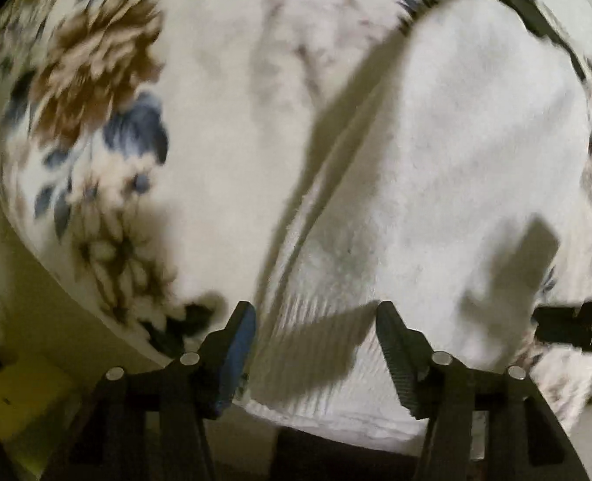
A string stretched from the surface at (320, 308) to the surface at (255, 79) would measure 0.146 m.
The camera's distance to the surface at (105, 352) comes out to 0.151 m.
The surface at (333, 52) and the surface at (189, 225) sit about 0.151 m from each other.
